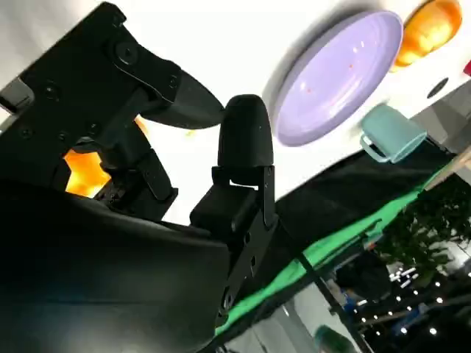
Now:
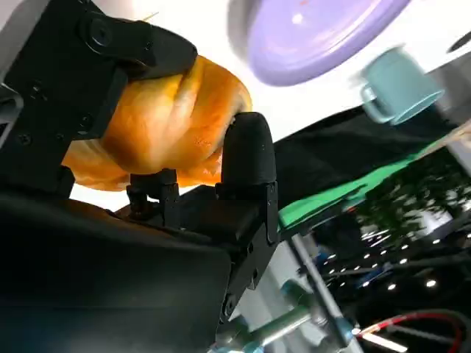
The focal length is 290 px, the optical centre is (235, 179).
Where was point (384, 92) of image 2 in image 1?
[378, 138]
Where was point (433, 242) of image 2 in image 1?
[467, 275]
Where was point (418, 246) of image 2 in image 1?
[451, 281]
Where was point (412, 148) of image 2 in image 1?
[417, 181]
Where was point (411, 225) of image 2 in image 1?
[437, 258]
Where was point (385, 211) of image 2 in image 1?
[408, 246]
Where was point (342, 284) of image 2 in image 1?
[377, 333]
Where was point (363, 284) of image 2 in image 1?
[401, 330]
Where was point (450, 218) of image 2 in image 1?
out of view
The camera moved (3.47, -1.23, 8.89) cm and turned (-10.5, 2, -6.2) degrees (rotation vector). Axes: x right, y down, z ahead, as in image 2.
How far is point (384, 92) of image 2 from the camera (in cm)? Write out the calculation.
In image 1: (378, 138)
Lens distortion: small
With the camera's turn undone = (378, 138) rotated by (10.5, -2, 6.2) degrees = (377, 99)
Disparity in x = 377 − 384 = -7 px, too small to triangulate
Depth ≈ 43.9 cm
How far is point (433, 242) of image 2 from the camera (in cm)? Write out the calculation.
In image 1: (467, 275)
Lens distortion: small
With the camera's turn undone = (467, 275) rotated by (10.5, -2, 6.2) degrees = (432, 239)
Disparity in y = 239 − 242 = -3 px, too small to triangulate
Depth ≈ 392.5 cm
